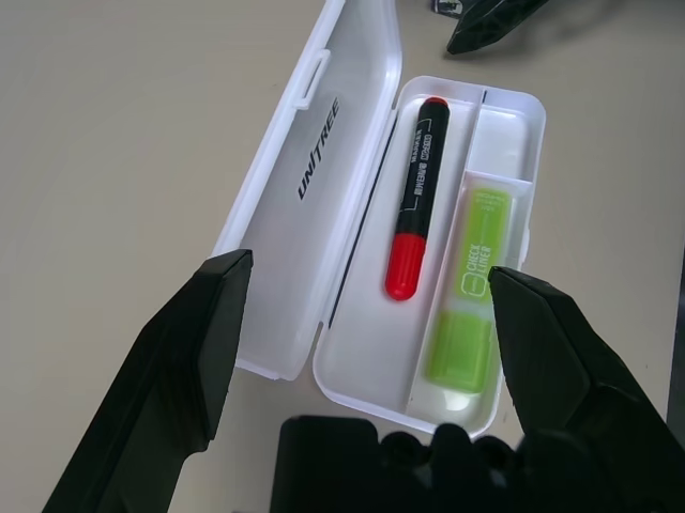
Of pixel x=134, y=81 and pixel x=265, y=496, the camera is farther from pixel x=134, y=81.
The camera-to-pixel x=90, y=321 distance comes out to 0.233 m.
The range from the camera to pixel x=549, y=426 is 0.085 m.
